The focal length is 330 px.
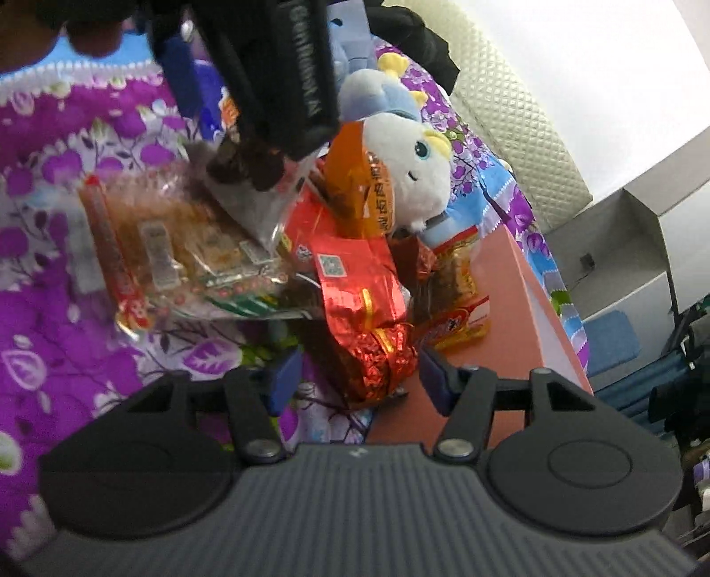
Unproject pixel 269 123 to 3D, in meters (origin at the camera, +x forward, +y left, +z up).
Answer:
(0.092, 0.028, 0.047)

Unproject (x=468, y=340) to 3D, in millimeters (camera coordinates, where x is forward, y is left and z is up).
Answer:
(199, -69, -42)

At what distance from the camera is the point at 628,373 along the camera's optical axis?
5.590ft

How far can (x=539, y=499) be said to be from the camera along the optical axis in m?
0.038

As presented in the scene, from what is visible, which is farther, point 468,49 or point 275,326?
point 468,49

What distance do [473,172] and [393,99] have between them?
0.926 feet

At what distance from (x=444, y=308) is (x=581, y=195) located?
1976 mm

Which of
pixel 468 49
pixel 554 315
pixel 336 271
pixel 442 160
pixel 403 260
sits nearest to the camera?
pixel 336 271

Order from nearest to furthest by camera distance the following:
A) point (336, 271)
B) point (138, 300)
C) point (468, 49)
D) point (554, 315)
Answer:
point (138, 300) → point (336, 271) → point (554, 315) → point (468, 49)

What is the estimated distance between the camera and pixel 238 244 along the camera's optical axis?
17.3cm

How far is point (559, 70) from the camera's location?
138.6cm

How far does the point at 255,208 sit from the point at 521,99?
6.245 feet

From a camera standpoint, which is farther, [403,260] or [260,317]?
[403,260]

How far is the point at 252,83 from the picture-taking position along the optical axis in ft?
0.265

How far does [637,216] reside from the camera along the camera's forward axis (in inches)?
58.53

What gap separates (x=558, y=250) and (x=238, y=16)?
225.7cm

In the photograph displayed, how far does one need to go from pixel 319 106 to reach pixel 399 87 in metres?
0.335

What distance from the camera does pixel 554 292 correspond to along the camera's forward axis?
0.694m

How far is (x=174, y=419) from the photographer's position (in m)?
0.059

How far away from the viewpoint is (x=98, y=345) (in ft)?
0.335

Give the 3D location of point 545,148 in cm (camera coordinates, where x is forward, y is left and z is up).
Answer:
(159.2, -107.6, 73.7)

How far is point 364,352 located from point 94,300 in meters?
0.133
